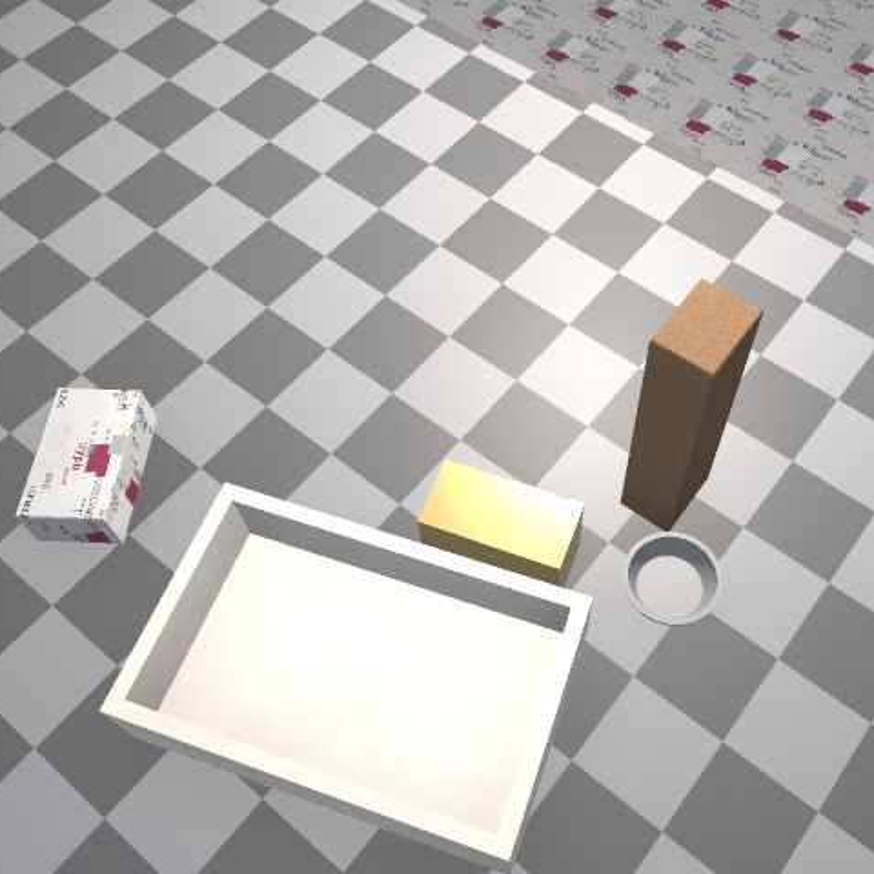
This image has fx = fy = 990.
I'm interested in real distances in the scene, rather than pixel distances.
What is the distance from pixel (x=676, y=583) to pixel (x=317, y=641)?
~20.3 centimetres
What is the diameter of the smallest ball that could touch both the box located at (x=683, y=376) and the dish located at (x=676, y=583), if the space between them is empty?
~0.7 centimetres
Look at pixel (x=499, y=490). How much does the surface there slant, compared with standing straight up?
~90°
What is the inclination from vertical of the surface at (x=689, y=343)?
~90°
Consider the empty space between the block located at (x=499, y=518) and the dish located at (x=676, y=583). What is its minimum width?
~2.8 centimetres
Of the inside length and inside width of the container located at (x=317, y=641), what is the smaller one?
~11.5 centimetres
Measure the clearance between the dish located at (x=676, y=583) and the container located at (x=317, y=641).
~2.5 centimetres
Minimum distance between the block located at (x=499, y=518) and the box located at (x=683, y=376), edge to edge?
~3.7 centimetres
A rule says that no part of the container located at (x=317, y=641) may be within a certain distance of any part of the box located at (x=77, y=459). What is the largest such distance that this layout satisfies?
~6.2 centimetres
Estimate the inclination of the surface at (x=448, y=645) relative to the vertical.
~90°
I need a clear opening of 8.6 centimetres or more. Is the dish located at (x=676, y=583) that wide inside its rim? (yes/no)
no
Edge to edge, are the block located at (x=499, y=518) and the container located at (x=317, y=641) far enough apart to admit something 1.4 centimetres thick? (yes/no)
no
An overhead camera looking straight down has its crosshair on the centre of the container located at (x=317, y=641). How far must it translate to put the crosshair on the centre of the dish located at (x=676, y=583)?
~17.7 centimetres
